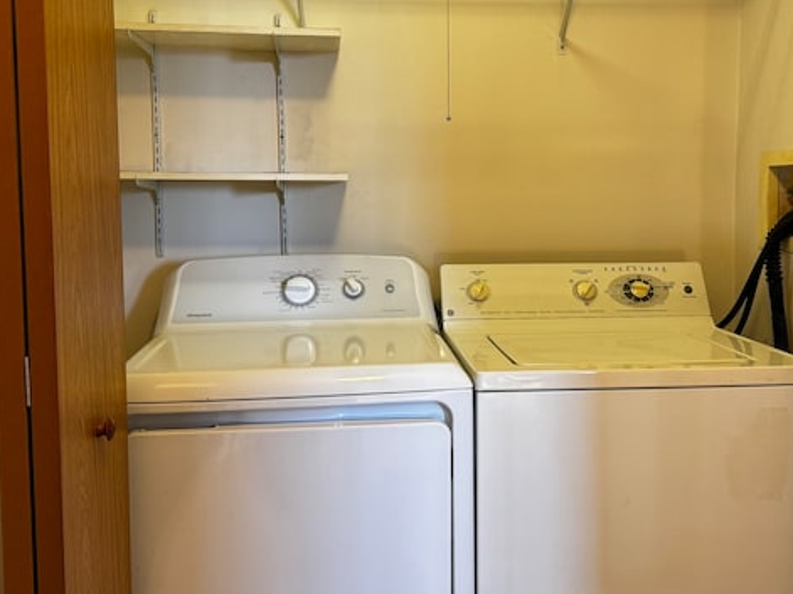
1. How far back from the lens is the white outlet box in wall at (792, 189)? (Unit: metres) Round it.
Around 2.4 meters
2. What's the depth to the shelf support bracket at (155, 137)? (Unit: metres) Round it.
Around 2.4 meters
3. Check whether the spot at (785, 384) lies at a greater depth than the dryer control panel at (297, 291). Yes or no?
No
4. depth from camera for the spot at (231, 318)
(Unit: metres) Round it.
Around 2.3 meters
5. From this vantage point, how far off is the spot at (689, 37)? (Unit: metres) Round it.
Around 2.6 meters
